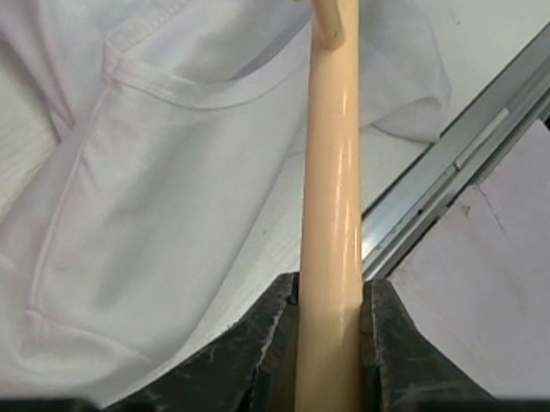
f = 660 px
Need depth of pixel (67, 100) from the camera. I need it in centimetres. Approx. 37.8 centimetres.
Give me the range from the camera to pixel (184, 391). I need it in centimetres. Approx. 8.5 centimetres.
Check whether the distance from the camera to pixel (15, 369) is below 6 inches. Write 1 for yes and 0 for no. 0
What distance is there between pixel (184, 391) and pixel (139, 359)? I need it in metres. Approx. 0.297 metres.
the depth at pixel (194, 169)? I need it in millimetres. Approx. 389 millimetres.
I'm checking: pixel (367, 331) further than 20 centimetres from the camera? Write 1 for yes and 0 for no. 0
